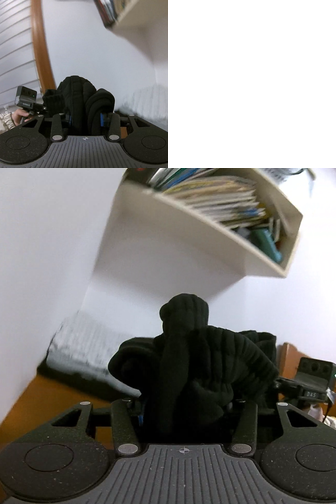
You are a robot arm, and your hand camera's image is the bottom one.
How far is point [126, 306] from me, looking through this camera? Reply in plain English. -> It's 65.7 centimetres away.
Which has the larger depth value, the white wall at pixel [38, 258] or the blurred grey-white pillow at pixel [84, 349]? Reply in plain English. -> I'd go with the blurred grey-white pillow.
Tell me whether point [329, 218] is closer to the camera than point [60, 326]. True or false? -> False.
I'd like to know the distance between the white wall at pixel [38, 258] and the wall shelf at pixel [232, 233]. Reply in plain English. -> Looks like 44.8 centimetres.
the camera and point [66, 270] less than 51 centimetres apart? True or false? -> True.
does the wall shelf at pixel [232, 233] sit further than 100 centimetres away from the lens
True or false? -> False.
